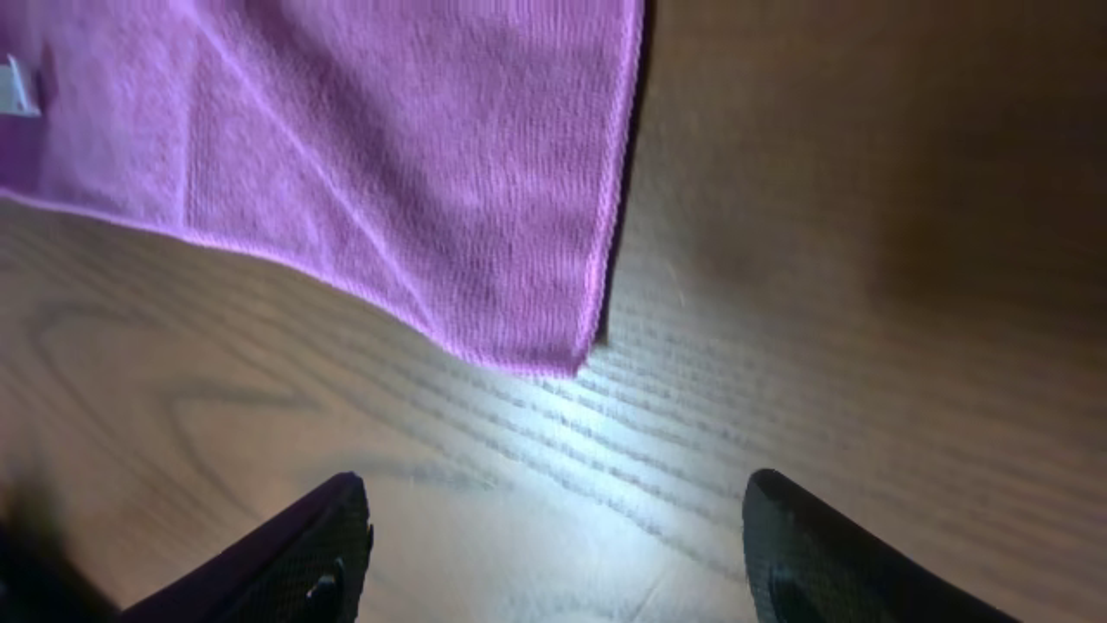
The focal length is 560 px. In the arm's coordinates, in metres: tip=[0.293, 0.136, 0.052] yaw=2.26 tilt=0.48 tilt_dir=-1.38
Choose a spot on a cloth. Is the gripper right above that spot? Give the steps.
Cloth: pixel (367, 141)
Going straight down, the gripper lands at: (649, 393)
Error right in the image ≈ -0.084 m
Error up in the image ≈ 0.068 m
Image right, in the arm's axes = (cos(yaw), sin(yaw)) = (cos(2.26), sin(2.26)) = (-0.636, 0.772)
Image up, in the arm's axes = (-sin(yaw), cos(yaw)) = (-0.772, -0.636)
Move = error right * image right + error up * image up = -0.084 * (-0.636, 0.772) + 0.068 * (-0.772, -0.636) = (0.001, -0.108) m
Target = tip + move = (0.293, 0.136) + (0.001, -0.108) = (0.294, 0.028) m
Distance to move = sqrt(0.001^2 + (-0.108)^2) = 0.108 m
Lined up (within 0.02 m)? 0.108 >= 0.02, so no
